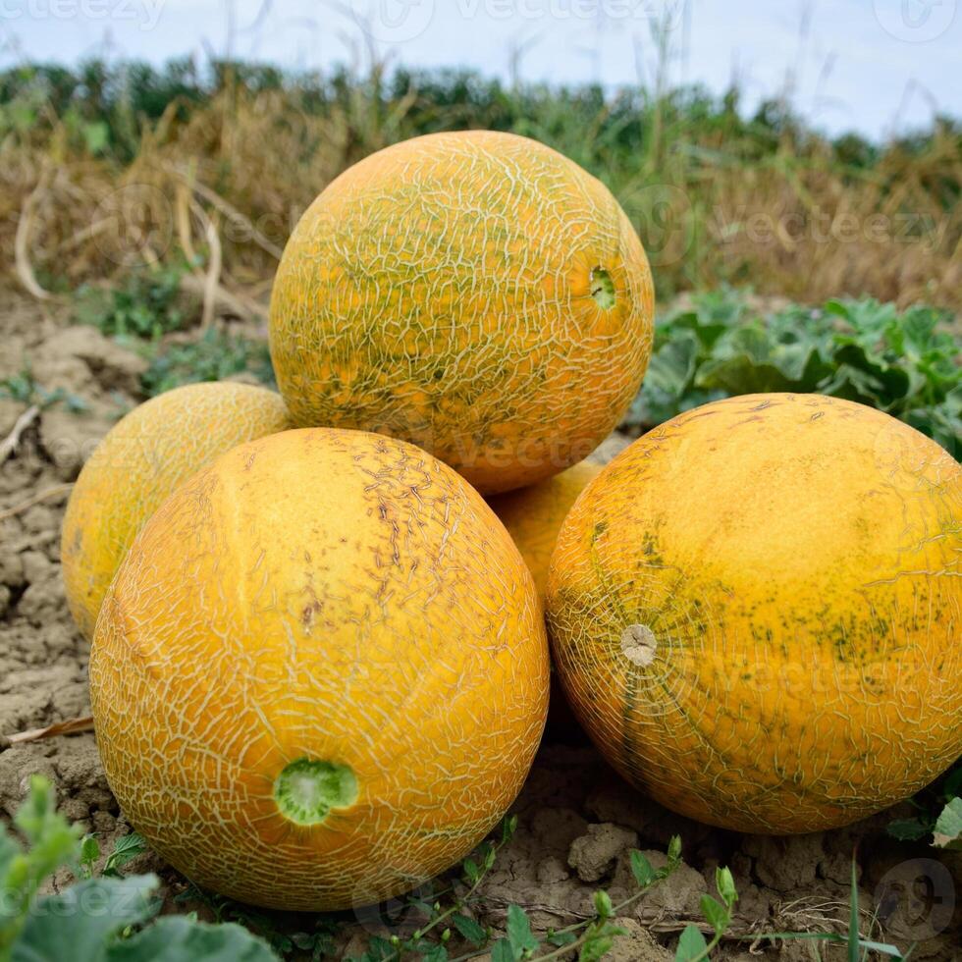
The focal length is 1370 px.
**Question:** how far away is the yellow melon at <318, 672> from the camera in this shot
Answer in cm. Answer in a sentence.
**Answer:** The distance between the camera and the yellow melon at <318, 672> comes out to 52.9 centimetres.

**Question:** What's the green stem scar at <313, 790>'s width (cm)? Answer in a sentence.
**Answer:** The physical width of the green stem scar at <313, 790> comes out to 3.2 centimetres.

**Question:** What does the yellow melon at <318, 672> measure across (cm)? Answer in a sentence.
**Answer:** The span of the yellow melon at <318, 672> from edge to edge is 18.0 centimetres.

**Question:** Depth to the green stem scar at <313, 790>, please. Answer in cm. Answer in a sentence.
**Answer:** The camera sees the green stem scar at <313, 790> at a depth of 52.7 centimetres.

